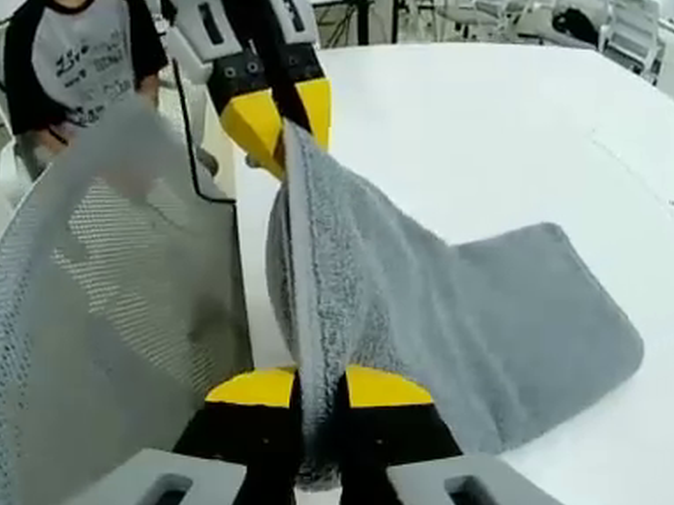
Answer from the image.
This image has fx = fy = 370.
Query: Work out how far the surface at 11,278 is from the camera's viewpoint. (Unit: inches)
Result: 5.8 in
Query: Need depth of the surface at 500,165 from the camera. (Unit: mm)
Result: 452 mm
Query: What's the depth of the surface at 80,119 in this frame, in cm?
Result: 75.0 cm
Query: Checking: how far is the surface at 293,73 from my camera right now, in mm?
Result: 179 mm
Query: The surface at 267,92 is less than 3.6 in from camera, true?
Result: no
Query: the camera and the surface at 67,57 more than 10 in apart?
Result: yes
